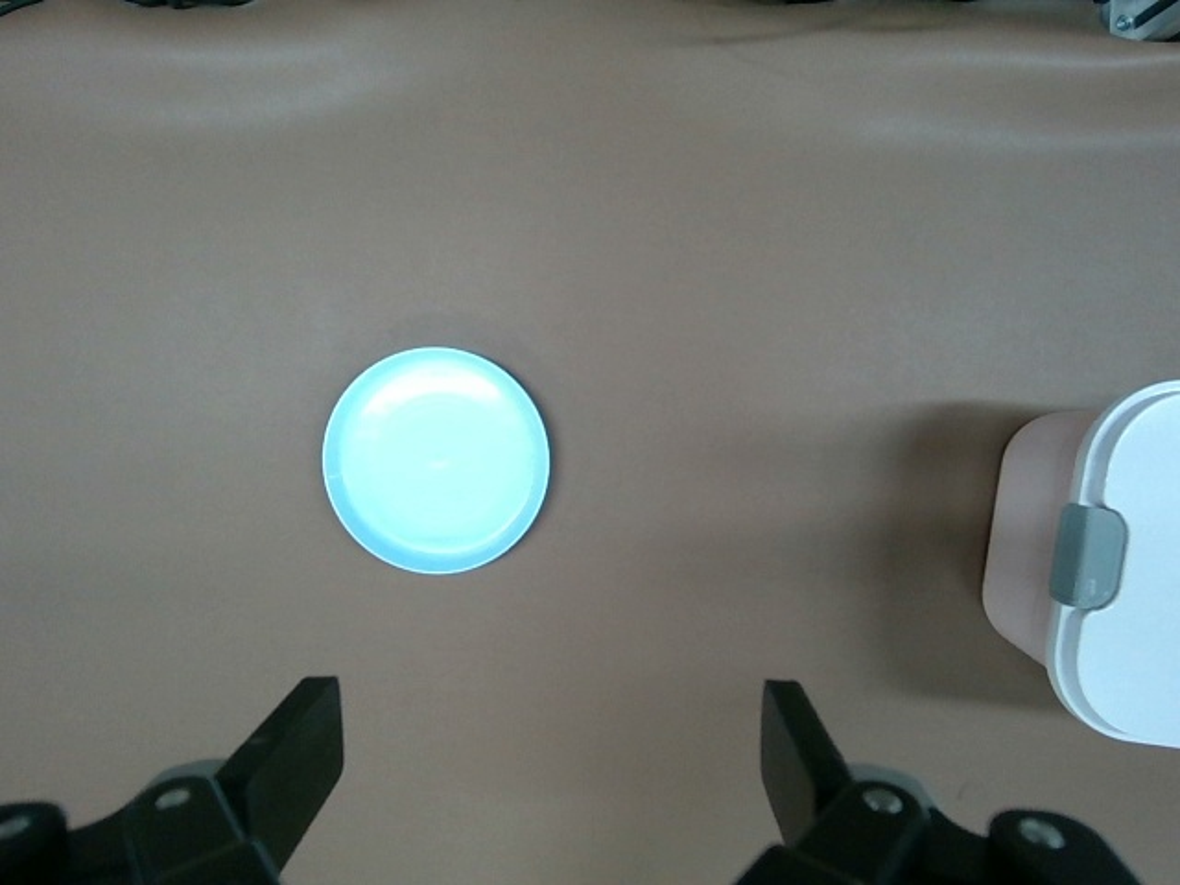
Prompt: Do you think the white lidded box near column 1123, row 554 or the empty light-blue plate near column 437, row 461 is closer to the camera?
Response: The white lidded box.

